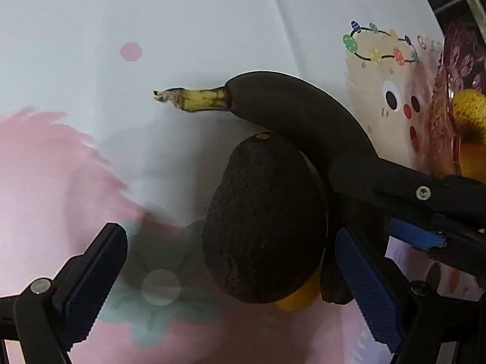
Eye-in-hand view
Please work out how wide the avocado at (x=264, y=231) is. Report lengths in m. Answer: 0.052 meters
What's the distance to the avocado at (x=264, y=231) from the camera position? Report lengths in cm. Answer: 10.7 centimeters
